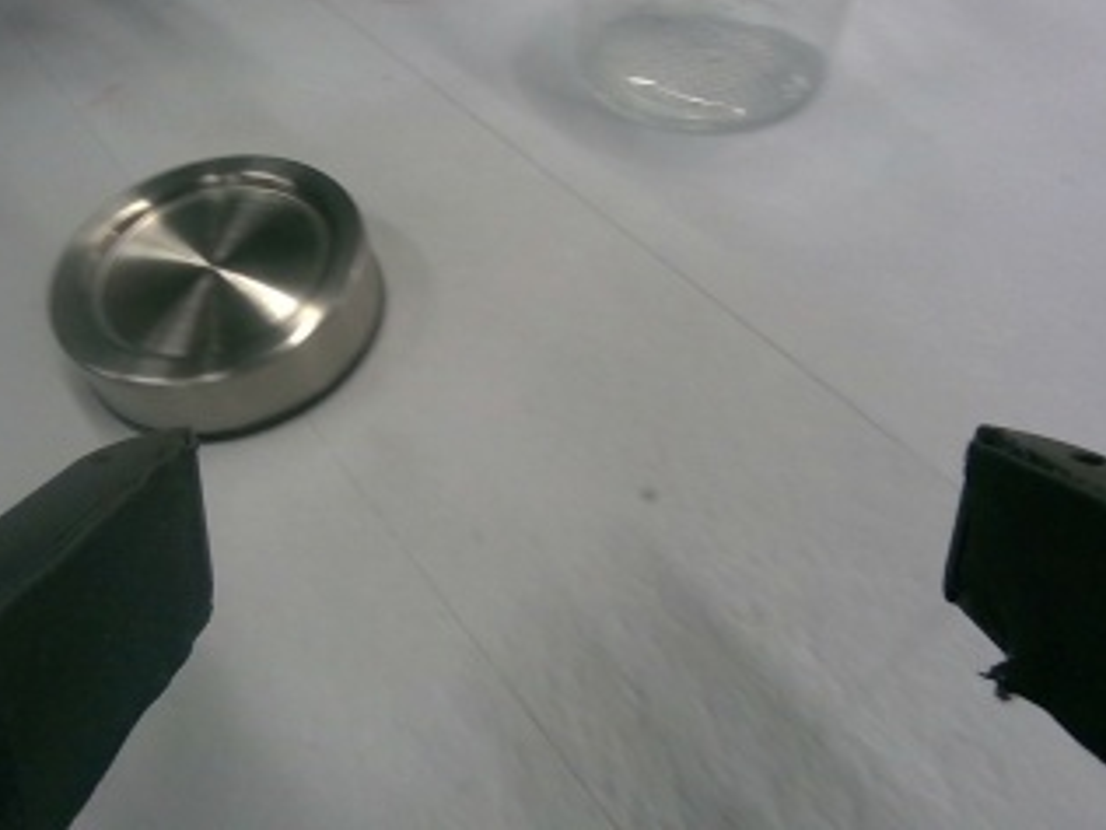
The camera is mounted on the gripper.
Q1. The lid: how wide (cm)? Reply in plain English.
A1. The estimated width of the lid is 6.7 cm.

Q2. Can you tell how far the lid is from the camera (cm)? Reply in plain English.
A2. The lid appears at a camera distance of 16.7 cm.

